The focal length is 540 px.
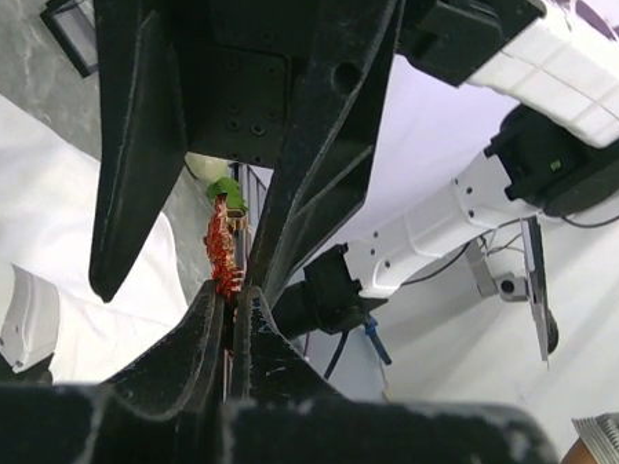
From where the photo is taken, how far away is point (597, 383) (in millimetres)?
1580

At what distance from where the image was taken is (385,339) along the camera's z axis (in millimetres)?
1401

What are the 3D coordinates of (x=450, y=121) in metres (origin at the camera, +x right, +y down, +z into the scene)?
(0.218, -0.172, 0.864)

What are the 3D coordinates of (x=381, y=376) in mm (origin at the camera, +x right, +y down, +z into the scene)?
(146, 299, 1133)

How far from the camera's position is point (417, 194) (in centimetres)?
96.2

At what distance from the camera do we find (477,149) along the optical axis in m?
0.906

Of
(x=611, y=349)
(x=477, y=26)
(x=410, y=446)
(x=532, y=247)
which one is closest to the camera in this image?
(x=410, y=446)

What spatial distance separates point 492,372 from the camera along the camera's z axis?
1.527 meters

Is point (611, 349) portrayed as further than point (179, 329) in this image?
Yes

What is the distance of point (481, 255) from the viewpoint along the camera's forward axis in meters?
1.055

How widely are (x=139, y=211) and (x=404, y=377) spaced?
143.0 centimetres

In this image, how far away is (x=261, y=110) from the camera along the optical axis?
0.646 ft

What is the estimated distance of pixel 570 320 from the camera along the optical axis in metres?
1.397

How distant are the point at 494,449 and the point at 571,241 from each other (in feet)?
4.292

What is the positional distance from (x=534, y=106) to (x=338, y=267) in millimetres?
294

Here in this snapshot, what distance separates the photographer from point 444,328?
4.572 ft

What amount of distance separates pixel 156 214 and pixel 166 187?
11mm

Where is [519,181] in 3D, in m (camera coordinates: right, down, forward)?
(0.178, -0.044, 0.479)

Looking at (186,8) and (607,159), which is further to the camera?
(607,159)

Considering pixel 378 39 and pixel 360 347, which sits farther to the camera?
pixel 360 347

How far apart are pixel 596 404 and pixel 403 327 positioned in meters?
0.710

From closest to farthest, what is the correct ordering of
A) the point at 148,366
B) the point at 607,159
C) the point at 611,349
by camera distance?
the point at 148,366, the point at 607,159, the point at 611,349

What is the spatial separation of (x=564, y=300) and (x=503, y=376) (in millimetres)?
312
